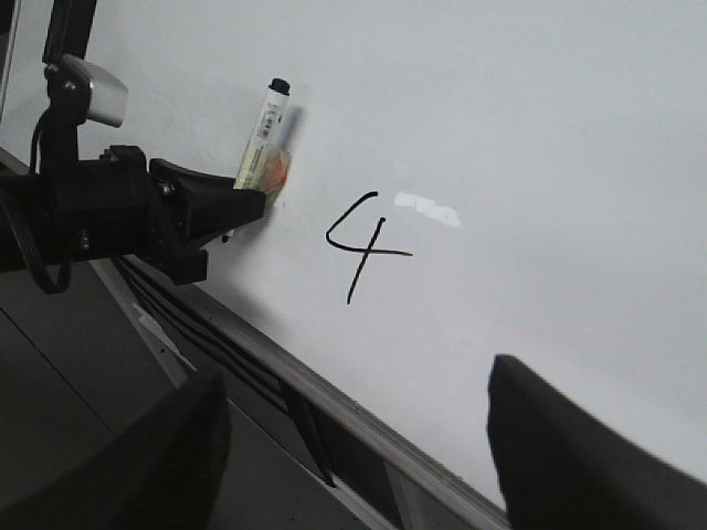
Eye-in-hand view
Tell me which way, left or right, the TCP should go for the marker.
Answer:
Left
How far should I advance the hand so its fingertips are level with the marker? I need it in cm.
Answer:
Approx. 29.1 cm
